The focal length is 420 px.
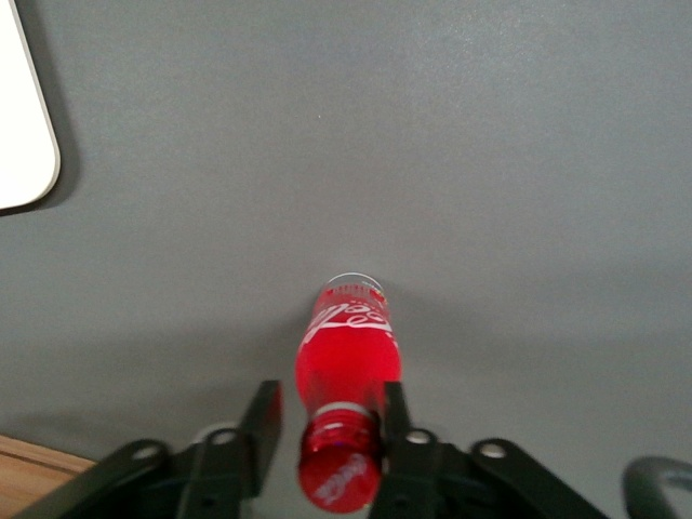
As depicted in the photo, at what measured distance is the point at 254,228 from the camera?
0.29 metres

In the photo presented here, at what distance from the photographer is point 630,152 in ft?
0.95

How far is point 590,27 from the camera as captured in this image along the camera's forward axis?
0.27 m

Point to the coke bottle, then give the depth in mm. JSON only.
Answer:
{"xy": [348, 401], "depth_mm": 135}

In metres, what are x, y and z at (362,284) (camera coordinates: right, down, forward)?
(0.008, 0.016, 0.275)

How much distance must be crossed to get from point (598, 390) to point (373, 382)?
25.4 centimetres

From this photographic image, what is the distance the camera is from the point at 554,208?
0.29 m

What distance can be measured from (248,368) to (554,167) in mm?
264

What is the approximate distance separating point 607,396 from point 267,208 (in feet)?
0.97

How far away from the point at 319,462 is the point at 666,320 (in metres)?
0.31

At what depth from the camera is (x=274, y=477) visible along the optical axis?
0.32m

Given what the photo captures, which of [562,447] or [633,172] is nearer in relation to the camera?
[633,172]

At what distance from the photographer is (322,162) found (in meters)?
0.29

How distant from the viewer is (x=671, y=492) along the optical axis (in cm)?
31.4

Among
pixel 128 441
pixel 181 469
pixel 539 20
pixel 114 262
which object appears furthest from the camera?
pixel 128 441

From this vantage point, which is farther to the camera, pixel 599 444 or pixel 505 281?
pixel 599 444

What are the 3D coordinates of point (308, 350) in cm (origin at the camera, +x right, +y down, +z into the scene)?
(-1.8, 3.8, 17.5)

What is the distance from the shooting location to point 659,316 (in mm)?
309
